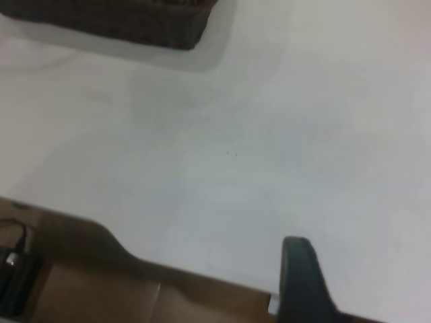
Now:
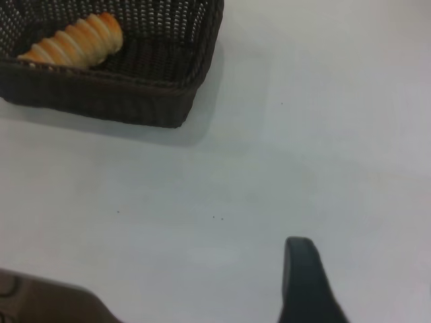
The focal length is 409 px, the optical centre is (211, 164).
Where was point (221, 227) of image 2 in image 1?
[235, 161]
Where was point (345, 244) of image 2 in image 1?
[365, 183]
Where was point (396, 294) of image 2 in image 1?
[413, 236]
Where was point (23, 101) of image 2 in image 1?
[22, 15]
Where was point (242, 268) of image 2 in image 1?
[254, 205]
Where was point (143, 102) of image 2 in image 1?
[151, 21]
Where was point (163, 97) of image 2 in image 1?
[173, 16]
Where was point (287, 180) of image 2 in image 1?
[308, 111]
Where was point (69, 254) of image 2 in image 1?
[78, 184]
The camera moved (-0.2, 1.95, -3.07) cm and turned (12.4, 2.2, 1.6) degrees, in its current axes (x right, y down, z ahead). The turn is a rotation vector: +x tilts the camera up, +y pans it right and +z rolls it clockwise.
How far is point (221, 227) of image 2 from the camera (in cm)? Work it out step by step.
In image 1: (235, 161)
Lens distortion: small
Corrected for the turn = (235, 161) rotated by (-12.4, -2.2, -1.6) degrees = (221, 250)
Parallax in y = 250 - 227 = 23 px
Pixels from centre = 250 - 164 = 86 px
Depth = (focal length * move down - pixels from centre * move ahead) / parallax = (409 * 1.95 - 86 * (-3.07)) / 23 = (797.55 - (-264.02)) / 23 = 1061.57 / 23 = 46.2 cm
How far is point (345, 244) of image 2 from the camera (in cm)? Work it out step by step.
In image 1: (365, 183)
Lens distortion: small
Corrected for the turn = (365, 183) rotated by (-12.4, -2.2, -1.6) degrees = (354, 269)
Parallax in y = 269 - 244 = 25 px
Pixels from centre = 269 - 164 = 105 px
Depth = (focal length * move down - pixels from centre * move ahead) / parallax = (409 * 1.95 - 105 * (-3.07)) / 25 = (797.55 - (-322.35)) / 25 = 1119.9 / 25 = 44.8 cm
